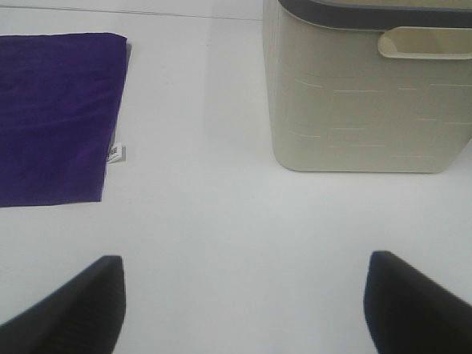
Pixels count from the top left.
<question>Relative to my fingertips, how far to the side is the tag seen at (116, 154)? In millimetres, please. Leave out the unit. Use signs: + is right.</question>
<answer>-143</answer>
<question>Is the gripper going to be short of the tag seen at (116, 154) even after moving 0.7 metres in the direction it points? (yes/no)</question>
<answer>No</answer>
